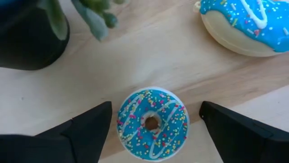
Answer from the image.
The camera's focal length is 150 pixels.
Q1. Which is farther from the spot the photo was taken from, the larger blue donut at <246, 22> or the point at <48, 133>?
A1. The larger blue donut at <246, 22>

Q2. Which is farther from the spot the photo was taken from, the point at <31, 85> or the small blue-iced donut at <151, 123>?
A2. The point at <31, 85>

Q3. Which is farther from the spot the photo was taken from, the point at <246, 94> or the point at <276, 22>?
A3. The point at <246, 94>

